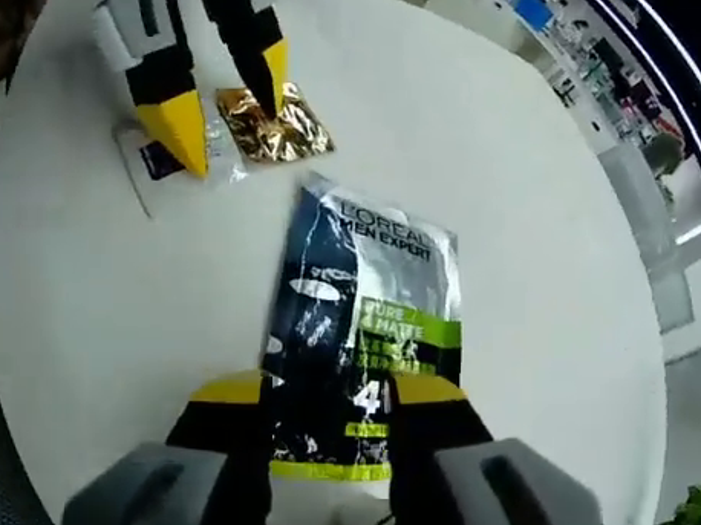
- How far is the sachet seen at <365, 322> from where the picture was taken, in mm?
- Close to 164 millimeters.
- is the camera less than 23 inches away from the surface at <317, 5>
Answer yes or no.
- Yes.
